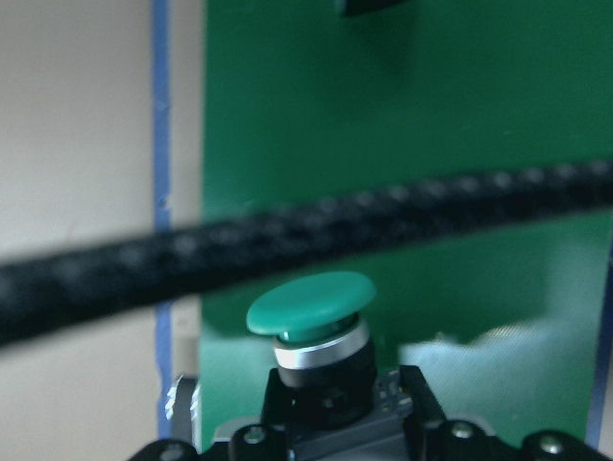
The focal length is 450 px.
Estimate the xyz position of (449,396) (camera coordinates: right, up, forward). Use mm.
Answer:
(54, -63, 169)

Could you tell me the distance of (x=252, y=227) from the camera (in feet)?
0.485

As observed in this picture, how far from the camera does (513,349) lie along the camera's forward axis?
0.540 ft

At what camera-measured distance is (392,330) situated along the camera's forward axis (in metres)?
0.165

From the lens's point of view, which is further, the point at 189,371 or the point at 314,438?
the point at 189,371

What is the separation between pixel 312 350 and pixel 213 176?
0.248ft

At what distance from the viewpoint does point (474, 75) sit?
0.155 m

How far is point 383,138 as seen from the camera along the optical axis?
6.34 inches

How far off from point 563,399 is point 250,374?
11.7cm

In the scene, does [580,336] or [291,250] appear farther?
[580,336]

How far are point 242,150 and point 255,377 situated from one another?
3.38 inches

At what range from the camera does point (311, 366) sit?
132mm

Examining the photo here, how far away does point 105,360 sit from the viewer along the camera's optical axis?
26.4cm

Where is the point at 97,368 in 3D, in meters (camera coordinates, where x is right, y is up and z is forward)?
(-0.124, -0.082, 0.266)

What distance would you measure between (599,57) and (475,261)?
8.0cm

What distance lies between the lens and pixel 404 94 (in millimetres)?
158

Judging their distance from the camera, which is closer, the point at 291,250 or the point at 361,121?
the point at 291,250

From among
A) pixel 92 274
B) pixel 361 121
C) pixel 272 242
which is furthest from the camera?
pixel 361 121

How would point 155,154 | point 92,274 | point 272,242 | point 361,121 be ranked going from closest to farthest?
1. point 92,274
2. point 272,242
3. point 361,121
4. point 155,154

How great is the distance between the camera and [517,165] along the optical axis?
0.518 ft

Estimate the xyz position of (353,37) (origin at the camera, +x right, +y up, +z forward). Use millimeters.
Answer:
(17, 68, 157)

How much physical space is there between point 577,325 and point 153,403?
0.226 meters

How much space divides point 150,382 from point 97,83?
0.560 ft
